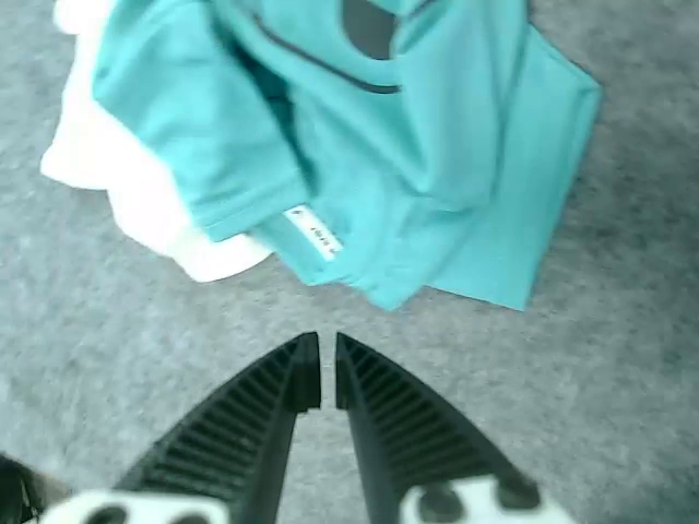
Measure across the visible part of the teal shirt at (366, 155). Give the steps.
Actual span ≈ 27.6 cm
Opposite edges: (45, 155), (581, 155)
Apparent span = 581 - 45 = 536 px
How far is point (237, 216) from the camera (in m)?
0.240
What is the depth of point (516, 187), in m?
0.233
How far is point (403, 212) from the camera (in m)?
0.235
